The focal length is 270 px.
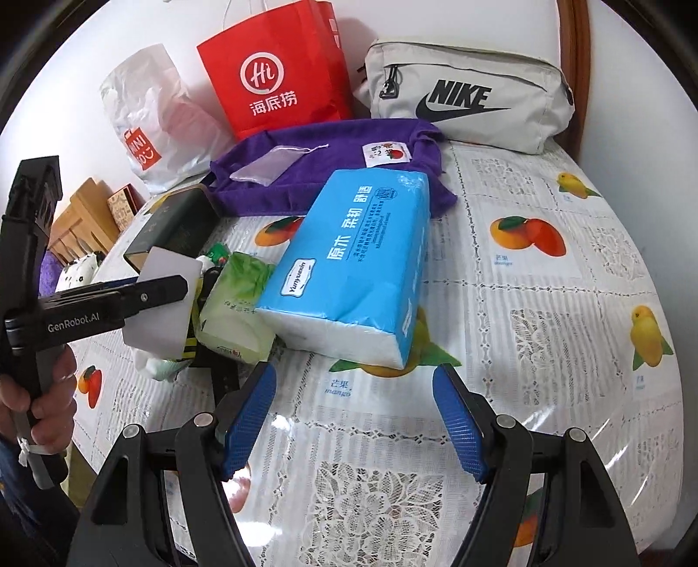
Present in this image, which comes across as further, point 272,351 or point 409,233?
point 272,351

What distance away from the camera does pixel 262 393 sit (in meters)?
0.10

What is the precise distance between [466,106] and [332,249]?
33.3 cm

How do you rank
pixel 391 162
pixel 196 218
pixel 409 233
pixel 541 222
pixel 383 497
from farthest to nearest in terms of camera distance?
pixel 391 162 → pixel 196 218 → pixel 541 222 → pixel 409 233 → pixel 383 497

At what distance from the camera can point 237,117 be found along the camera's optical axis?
40.1 centimetres

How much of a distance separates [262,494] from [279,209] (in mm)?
283

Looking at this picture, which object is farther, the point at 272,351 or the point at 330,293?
the point at 272,351

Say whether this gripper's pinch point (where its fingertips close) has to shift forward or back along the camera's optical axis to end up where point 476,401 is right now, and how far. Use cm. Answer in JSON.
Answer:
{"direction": "back", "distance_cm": 4.6}

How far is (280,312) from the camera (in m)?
0.15

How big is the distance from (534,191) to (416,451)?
1.023 ft

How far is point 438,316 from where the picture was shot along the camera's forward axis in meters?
0.19

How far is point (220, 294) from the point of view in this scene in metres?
0.18

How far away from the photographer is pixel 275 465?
0.481ft

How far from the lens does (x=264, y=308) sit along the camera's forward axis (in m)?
0.15

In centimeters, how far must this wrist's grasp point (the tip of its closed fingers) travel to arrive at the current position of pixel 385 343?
2.4

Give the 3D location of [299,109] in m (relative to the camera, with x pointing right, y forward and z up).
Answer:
(-0.096, 0.376, 0.325)

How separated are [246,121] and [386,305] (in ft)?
1.60

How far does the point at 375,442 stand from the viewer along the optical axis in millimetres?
147

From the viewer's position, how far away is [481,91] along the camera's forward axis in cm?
27.2

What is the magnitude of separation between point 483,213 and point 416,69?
26.6 centimetres

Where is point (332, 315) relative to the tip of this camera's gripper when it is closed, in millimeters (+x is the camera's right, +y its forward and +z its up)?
(-13, 12, 27)

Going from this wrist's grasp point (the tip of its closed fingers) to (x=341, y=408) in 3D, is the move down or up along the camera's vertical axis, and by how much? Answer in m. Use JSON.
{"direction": "down", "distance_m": 0.035}

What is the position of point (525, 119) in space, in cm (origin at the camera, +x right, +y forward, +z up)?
(25.6, 27.4, 26.5)

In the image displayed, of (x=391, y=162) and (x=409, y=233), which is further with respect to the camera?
(x=391, y=162)

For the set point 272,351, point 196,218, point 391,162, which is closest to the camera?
point 272,351

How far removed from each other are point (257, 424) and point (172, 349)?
0.11 meters

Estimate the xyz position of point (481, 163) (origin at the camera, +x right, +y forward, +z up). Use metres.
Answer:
(0.172, 0.303, 0.181)
